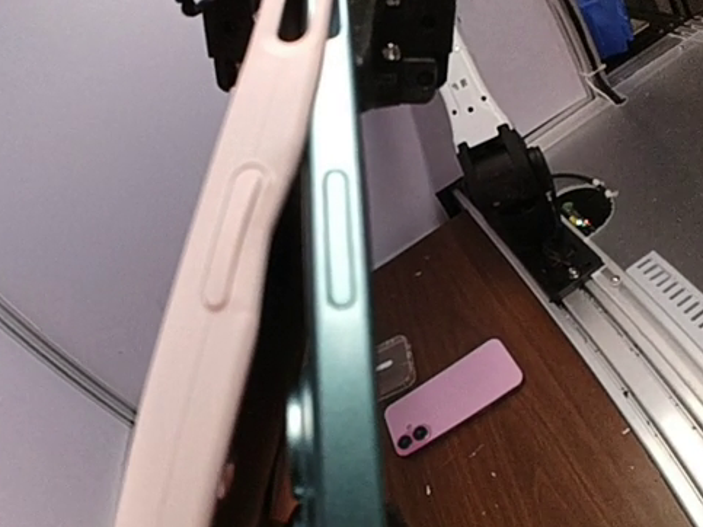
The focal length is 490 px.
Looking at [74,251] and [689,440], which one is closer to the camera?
[689,440]

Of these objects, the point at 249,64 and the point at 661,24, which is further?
the point at 661,24

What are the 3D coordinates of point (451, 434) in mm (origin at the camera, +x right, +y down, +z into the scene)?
(97, 164, 446)

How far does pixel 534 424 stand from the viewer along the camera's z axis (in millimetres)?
399

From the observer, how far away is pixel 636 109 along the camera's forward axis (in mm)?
601

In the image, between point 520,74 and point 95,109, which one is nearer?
point 95,109

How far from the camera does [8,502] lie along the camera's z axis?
20.80 inches

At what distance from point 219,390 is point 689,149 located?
634 mm

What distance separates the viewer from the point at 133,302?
760mm

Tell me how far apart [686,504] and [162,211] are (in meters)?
0.716

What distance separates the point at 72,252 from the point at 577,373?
72.5 centimetres

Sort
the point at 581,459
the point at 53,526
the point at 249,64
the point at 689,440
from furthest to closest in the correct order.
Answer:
the point at 53,526
the point at 581,459
the point at 689,440
the point at 249,64

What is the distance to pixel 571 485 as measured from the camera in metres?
0.338

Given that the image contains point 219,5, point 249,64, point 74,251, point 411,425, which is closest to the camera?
point 249,64

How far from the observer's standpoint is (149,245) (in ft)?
2.334

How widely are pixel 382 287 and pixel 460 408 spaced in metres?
0.260

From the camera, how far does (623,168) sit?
0.544m

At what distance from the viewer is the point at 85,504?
65.0 cm

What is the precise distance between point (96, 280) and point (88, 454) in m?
0.309

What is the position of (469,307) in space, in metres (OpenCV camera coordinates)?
(0.135, 0.051, 0.551)

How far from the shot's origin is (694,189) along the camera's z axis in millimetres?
449

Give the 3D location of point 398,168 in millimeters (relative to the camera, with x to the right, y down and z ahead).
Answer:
(69, -140, 713)

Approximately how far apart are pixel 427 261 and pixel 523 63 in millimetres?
327
